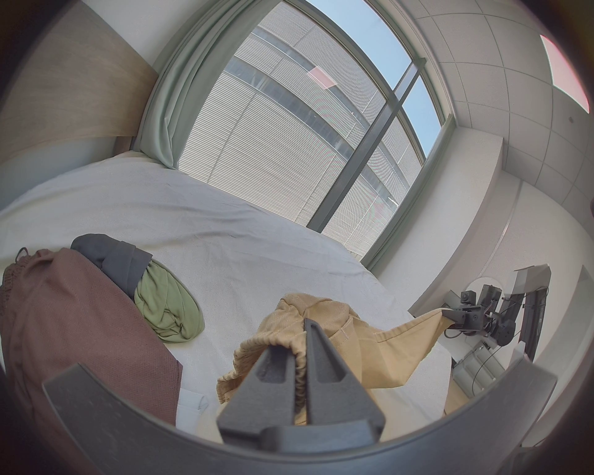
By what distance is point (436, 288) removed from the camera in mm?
1769

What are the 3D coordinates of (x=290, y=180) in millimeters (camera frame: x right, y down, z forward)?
(-58, -482, 1299)

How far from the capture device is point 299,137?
1139 mm

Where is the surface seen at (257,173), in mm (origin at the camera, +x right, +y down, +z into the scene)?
(-297, -489, 1151)

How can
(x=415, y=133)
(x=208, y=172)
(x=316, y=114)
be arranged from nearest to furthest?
(x=208, y=172) → (x=316, y=114) → (x=415, y=133)

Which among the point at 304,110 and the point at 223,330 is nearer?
the point at 223,330

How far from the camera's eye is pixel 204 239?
17.14 inches

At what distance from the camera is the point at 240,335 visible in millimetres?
260

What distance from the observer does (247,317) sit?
0.999 ft

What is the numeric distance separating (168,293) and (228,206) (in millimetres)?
641

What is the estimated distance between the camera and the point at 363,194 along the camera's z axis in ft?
5.289

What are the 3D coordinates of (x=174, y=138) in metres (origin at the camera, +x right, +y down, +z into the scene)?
(-0.720, -0.583, 0.697)

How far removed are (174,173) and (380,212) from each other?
208.8cm

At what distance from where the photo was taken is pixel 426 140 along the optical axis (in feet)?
5.252

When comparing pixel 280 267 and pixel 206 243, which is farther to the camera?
pixel 280 267

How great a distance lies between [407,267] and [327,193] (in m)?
1.381

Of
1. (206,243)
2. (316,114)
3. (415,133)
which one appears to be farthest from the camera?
(415,133)

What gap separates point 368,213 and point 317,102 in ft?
4.215

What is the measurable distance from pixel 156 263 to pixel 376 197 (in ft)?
6.438

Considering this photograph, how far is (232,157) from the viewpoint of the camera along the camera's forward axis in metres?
1.006

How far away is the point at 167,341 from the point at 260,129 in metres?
1.230

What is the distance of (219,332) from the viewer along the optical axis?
0.241 metres

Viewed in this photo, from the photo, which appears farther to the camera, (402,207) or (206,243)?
(402,207)
